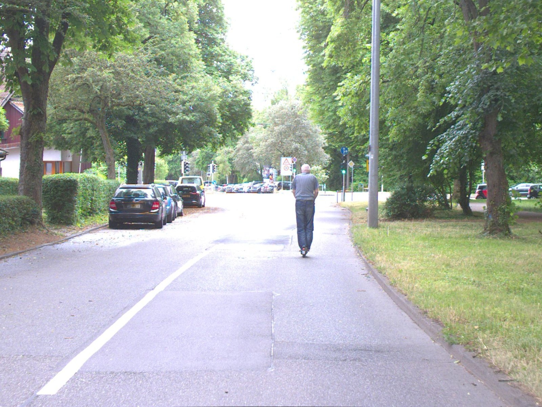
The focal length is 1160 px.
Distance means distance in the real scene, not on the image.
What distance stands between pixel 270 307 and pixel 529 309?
319cm

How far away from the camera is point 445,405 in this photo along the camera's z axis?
8228 millimetres

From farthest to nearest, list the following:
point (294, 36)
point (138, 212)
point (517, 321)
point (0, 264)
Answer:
point (294, 36) → point (138, 212) → point (0, 264) → point (517, 321)

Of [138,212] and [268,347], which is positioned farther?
[138,212]

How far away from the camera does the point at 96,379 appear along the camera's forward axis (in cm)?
915

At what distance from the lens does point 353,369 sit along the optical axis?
388 inches

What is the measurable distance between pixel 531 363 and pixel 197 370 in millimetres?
2706

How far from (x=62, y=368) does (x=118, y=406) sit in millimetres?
1689

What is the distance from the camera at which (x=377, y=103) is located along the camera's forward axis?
4056 cm

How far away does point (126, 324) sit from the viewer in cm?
1252

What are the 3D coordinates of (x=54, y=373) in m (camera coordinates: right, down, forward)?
(-1.75, 1.36, 9.37)

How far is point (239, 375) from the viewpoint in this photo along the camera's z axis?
9.34 m

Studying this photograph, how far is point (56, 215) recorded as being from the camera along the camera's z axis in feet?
117

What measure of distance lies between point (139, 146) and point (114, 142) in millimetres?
8132

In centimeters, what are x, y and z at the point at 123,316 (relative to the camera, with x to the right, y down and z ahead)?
(-169, 129, 1328)

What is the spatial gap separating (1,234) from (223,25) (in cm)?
4242

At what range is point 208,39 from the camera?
66.2 metres

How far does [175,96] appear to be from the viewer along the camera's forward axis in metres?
51.0

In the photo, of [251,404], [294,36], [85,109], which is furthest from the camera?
[294,36]

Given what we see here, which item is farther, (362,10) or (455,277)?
(362,10)

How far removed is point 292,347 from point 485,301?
3.94 metres

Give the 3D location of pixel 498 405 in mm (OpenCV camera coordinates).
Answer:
(1610, 1418, 8246)

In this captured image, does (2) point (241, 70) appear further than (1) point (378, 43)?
Yes
